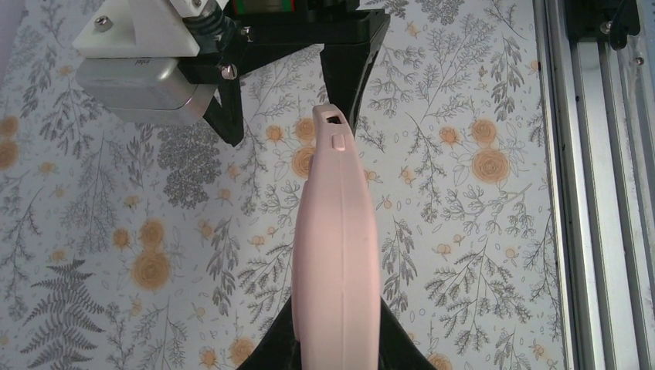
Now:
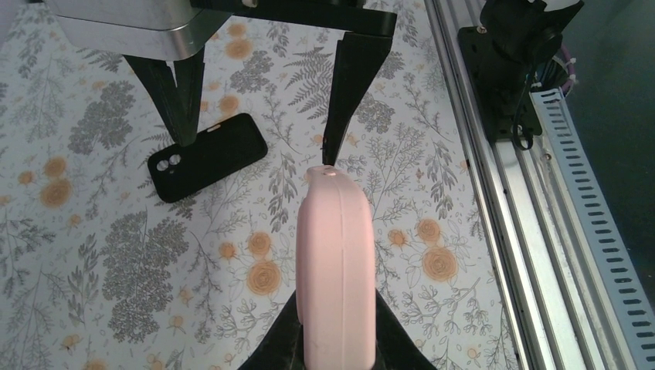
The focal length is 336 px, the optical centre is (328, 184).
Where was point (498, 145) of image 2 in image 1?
[580, 45]
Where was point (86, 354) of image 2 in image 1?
[145, 213]
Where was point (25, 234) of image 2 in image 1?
[87, 103]
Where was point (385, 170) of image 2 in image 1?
[444, 65]
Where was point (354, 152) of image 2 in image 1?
[413, 43]
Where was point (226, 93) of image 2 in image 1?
out of view
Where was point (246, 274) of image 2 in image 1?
[291, 157]
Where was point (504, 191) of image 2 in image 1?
[576, 98]
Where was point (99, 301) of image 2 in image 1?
[155, 169]
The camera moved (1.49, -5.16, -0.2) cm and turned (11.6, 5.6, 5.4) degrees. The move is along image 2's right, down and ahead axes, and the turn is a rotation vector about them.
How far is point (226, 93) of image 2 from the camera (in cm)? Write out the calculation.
Same point in image 1: out of view, so can't triangulate
Depth by eye ≈ 49.3 cm
